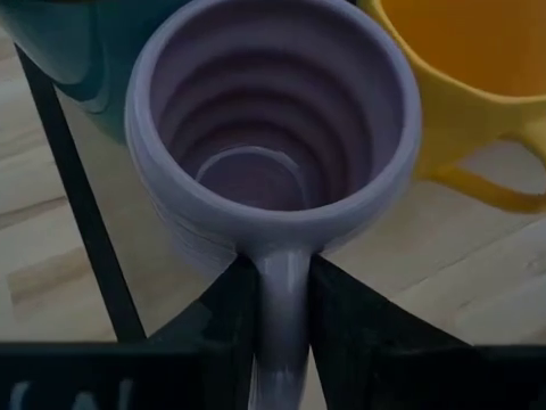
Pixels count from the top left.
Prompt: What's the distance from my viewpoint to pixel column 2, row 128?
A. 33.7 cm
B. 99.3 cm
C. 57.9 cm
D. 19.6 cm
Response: A. 33.7 cm

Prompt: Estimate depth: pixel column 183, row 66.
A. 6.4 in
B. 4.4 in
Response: B. 4.4 in

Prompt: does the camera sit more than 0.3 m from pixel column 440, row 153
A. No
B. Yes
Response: A. No

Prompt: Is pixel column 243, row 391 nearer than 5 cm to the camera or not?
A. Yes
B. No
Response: B. No

